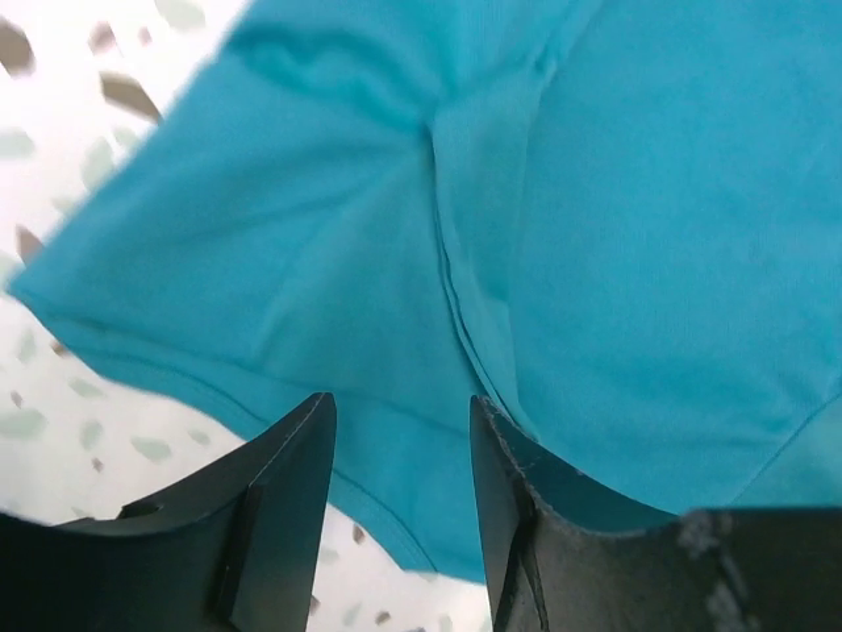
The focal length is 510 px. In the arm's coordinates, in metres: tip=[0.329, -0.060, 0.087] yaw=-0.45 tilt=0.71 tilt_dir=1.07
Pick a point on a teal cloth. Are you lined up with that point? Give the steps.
Teal cloth: at (562, 210)
Where the gripper would land if lowered vertically: (399, 355)
Gap right in the image ≈ 0.070 m
Gap up in the image ≈ 0.063 m
Image right, in the arm's axes = (cos(yaw), sin(yaw)) = (cos(-0.45), sin(-0.45)) = (0.900, -0.435)
Image up, in the arm's axes = (-sin(yaw), cos(yaw)) = (0.435, 0.900)
Move = gap right × image right + gap up × image up = 0.070 × (0.900, -0.435) + 0.063 × (0.435, 0.900) = (0.090, 0.026) m
New position = tip + move = (0.329, -0.060) + (0.090, 0.026) = (0.419, -0.034) m
Length of the move = √(0.090² + 0.026²) = 0.094 m
Lined up (within 0.02 m)? 0.094 ≥ 0.02, so no
